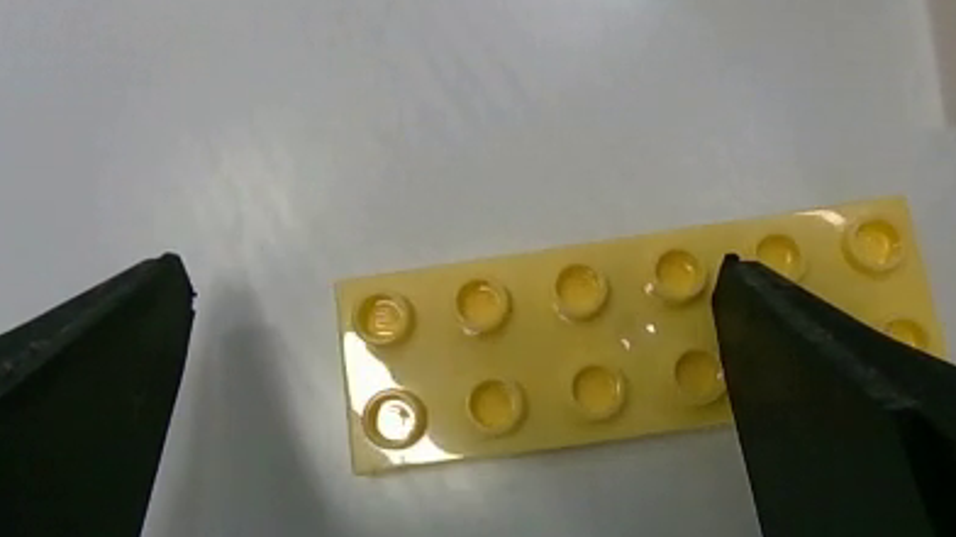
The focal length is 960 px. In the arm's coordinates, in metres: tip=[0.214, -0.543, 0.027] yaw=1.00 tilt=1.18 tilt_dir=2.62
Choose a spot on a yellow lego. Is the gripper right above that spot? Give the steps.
Yellow lego: pixel (562, 347)
Spot straight below the gripper: (460, 298)
Offset right in the picture: about 0.017 m
Offset up in the picture: about -0.008 m
Picture right, in the arm's axes = (cos(yaw), sin(yaw)) = (cos(1.00), sin(1.00)) = (0.540, 0.841)
Picture up, in the arm's axes = (-sin(yaw), cos(yaw)) = (-0.841, 0.540)
Move = offset right * picture right + offset up * picture up = 0.017 * (0.540, 0.841) + (-0.008) * (-0.841, 0.540) = (0.016, 0.010) m
Target = tip + move = (0.214, -0.543) + (0.016, 0.010) = (0.230, -0.533) m
Length of the move = sqrt(0.016^2 + 0.010^2) = 0.019 m
Lined up (within 0.02 m)? 0.019 < 0.02, so yes
